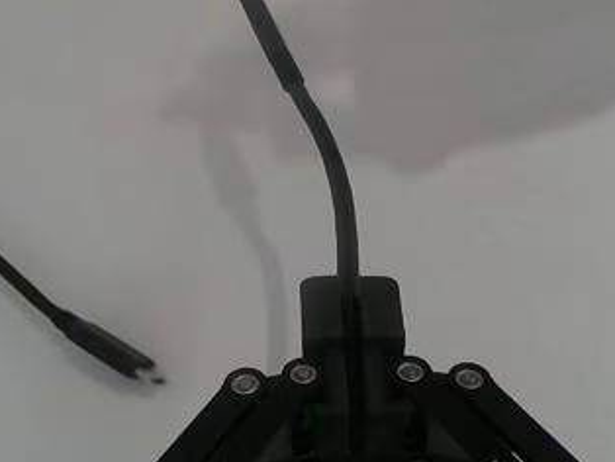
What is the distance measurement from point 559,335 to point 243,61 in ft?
0.547

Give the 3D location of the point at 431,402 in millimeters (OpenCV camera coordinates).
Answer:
(23, 32, 145)

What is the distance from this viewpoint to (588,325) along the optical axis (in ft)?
0.739

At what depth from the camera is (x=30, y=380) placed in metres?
0.240

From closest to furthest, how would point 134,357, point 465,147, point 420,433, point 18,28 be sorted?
point 420,433
point 134,357
point 465,147
point 18,28

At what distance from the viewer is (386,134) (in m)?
0.277

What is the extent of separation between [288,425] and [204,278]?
116mm

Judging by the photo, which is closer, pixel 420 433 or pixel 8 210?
pixel 420 433

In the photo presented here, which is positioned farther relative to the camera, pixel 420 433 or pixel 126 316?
pixel 126 316

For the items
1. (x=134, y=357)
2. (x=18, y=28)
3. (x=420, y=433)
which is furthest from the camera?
(x=18, y=28)

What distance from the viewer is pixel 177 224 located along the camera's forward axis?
26.8cm

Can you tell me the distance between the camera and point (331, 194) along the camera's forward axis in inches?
9.54

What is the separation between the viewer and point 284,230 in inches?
10.25

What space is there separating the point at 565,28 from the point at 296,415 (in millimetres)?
215

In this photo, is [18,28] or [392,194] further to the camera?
[18,28]

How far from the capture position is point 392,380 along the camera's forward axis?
151 millimetres

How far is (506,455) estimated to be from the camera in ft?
0.446

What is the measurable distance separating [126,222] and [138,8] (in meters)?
0.122

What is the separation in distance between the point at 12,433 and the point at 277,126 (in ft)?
0.454

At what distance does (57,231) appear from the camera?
0.273m

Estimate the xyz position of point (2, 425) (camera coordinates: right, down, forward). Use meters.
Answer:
(-0.091, 0.058, 0.233)

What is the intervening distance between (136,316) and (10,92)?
131 millimetres

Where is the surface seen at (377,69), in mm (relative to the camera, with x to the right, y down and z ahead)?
(27, -62, 297)
